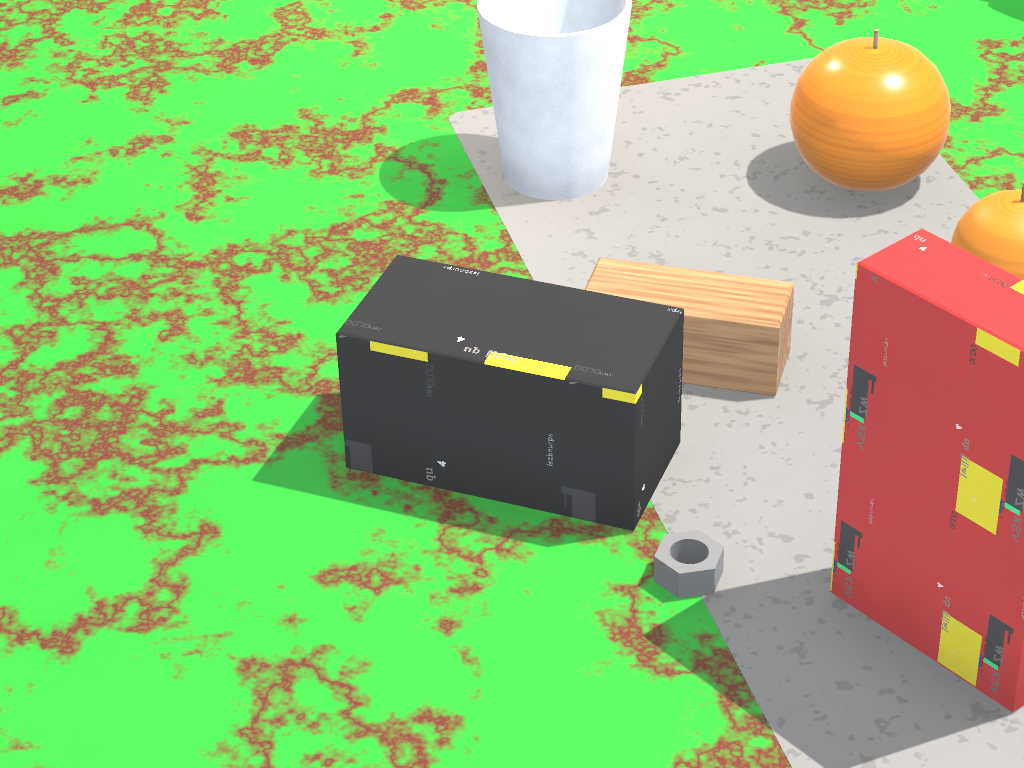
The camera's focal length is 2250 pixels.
Work out whether the cup seen at (555, 90) or the box seen at (512, 389) is the more distant one.
[A] the box
[B] the cup
=> B
How far back from the lens is the block seen at (717, 320)?
[A] 101.9cm
[B] 218.0cm
=> A
I want to know how far the nut seen at (688, 564) is from the camera.
[A] 55.1cm
[B] 91.8cm
=> B
Distance of point (875, 391) from the lens?
[A] 44.2cm
[B] 85.0cm
=> B
Between point (441, 279) and point (512, 1), which is at greater depth?
[A] point (441, 279)
[B] point (512, 1)
=> B
Between point (457, 326) and point (714, 2), how much farther out is the latter?
[A] 14.5cm
[B] 41.3cm
[C] 24.5cm
=> B
Please report the distance between the lens and point (647, 212).
[A] 175.9cm
[B] 77.8cm
[C] 117.0cm
=> C
